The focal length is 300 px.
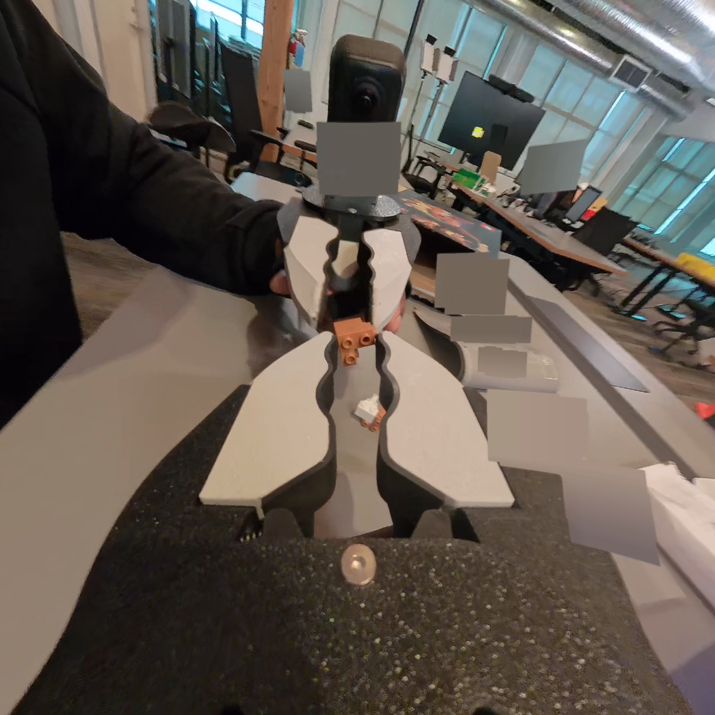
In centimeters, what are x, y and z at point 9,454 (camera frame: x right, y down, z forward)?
(-18.4, 5.1, 15.8)

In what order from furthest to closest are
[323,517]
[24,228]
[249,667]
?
[24,228], [323,517], [249,667]

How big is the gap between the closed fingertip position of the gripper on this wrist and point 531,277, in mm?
765

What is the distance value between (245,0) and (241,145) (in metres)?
3.727

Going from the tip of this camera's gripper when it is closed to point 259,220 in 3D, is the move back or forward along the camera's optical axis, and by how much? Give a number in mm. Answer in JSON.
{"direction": "forward", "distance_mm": 157}

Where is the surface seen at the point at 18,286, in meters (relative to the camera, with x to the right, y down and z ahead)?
(-0.229, -0.048, 0.202)

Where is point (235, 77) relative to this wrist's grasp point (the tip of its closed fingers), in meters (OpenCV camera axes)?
(-0.698, -1.597, 1.578)

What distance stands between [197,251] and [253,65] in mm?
2378

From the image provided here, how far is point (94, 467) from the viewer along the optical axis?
166 millimetres

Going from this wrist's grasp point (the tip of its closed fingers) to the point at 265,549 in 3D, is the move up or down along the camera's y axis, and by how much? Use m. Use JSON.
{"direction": "down", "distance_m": 0.042}

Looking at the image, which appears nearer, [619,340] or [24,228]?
[24,228]

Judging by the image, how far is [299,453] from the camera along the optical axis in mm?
73

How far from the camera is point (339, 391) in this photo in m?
0.266

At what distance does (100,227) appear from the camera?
321 millimetres

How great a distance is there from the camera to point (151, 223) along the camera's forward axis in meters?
0.308

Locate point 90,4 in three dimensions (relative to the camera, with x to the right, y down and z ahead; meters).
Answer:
(-1.833, -2.420, 2.057)

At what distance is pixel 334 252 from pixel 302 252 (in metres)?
0.029

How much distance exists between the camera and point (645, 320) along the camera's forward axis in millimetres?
4167

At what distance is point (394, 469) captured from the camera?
0.229ft

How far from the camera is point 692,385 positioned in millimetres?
2860

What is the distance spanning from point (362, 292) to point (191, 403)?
0.483 feet

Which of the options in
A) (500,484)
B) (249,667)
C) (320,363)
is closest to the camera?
(249,667)

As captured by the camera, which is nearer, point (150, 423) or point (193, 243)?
point (150, 423)

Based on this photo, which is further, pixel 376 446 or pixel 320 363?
pixel 376 446

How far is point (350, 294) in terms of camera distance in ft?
0.750

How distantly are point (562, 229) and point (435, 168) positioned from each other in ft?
6.228

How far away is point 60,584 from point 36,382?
145 mm
